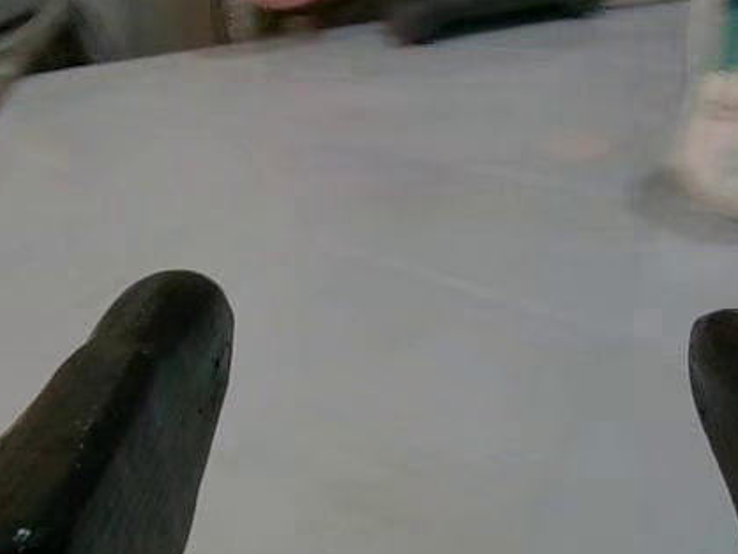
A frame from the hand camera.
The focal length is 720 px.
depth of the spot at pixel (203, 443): 0.09 m
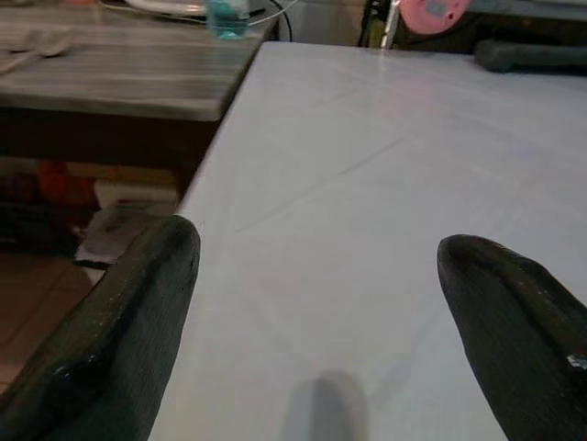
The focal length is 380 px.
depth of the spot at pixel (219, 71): 0.43 m
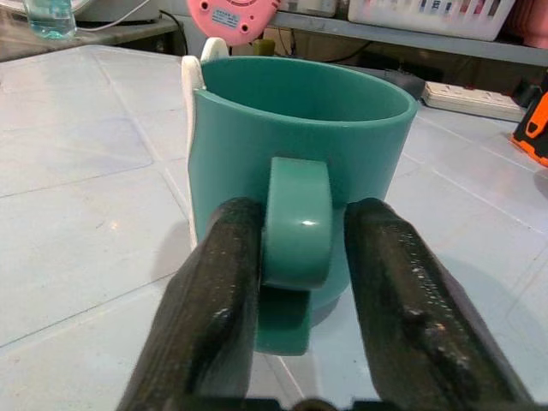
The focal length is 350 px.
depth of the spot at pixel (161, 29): 0.77 m
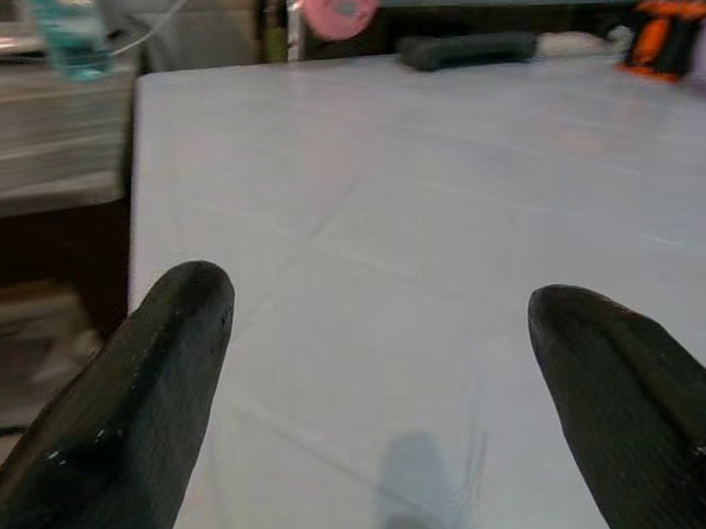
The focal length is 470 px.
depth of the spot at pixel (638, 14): 0.61 m
